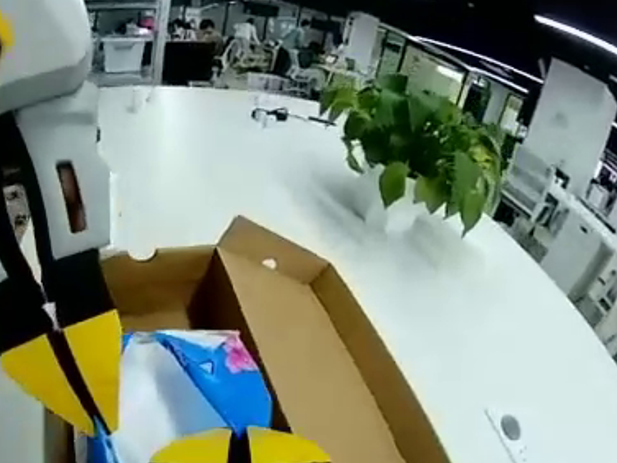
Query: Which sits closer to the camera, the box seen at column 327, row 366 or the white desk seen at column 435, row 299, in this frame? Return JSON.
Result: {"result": "box"}
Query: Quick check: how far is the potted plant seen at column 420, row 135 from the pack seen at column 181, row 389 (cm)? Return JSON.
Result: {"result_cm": 52.9}
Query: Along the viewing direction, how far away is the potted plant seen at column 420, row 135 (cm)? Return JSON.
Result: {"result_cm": 53.9}
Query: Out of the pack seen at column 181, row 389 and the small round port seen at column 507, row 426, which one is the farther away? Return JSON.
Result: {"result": "small round port"}
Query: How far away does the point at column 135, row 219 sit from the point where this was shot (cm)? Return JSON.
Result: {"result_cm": 49.4}
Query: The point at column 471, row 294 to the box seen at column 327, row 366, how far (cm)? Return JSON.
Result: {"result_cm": 40.6}
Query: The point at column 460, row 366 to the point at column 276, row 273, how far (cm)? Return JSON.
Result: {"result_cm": 28.8}
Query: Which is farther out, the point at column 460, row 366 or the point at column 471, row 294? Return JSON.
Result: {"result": "point at column 471, row 294"}
